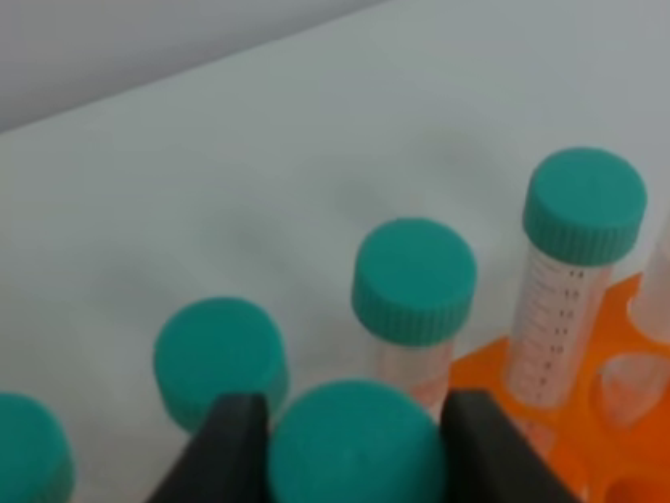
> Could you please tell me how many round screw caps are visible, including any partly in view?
There are five round screw caps visible.
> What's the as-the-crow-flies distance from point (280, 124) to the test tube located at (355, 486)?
12.5 inches
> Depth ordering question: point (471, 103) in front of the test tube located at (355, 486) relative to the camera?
no
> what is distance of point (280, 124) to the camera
16.1 inches
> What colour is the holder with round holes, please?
Bright orange.
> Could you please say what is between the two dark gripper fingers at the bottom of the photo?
A green cap is between the two dark gripper fingers.
